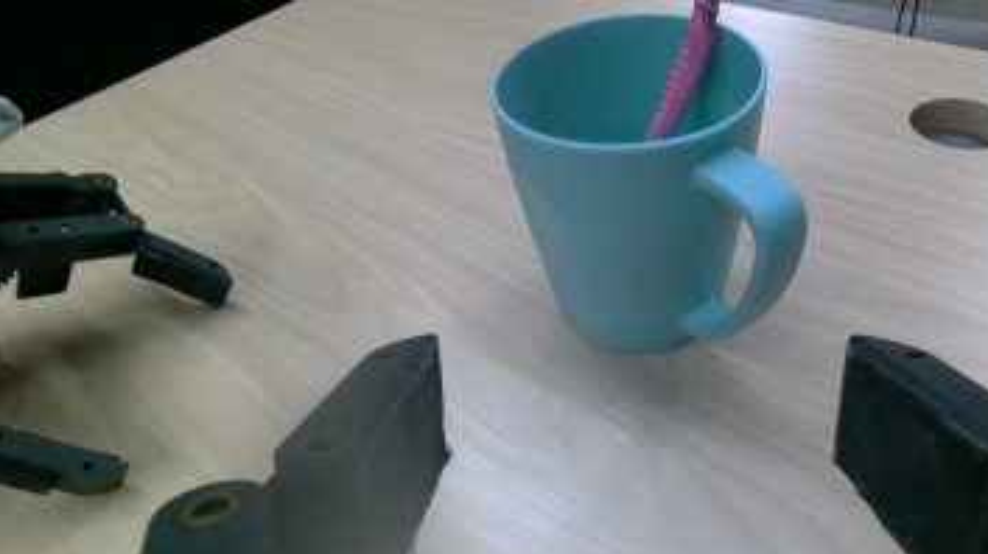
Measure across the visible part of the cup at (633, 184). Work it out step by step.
True span ≈ 7.9 cm
Opposite edges: (524, 214), (754, 152)
Span in pixels = √((754 − 524)² + (214 − 152)²) = 238 px
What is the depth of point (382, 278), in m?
0.294
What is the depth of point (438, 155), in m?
0.361
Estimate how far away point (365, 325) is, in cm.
27.4
